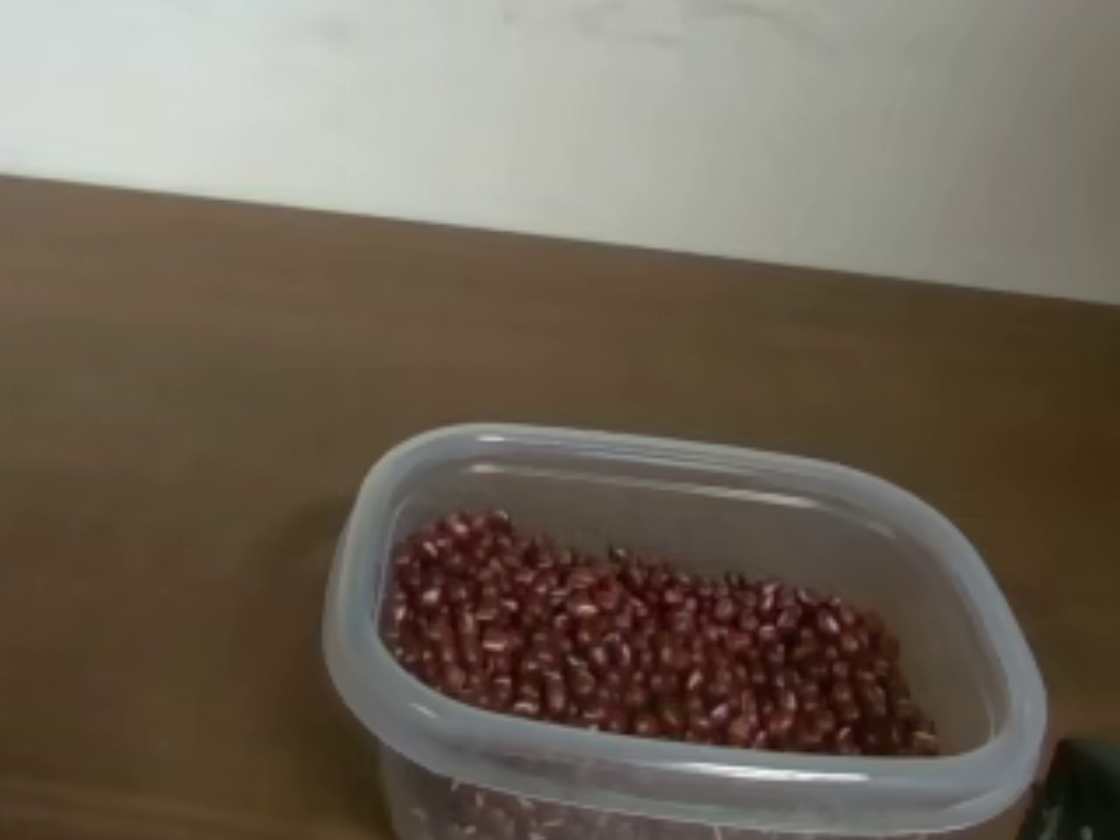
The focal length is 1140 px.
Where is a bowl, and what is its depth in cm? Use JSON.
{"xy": [554, 817], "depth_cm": 24.2}
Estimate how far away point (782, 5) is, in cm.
56.5
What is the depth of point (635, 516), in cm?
31.8
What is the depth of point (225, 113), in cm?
59.8
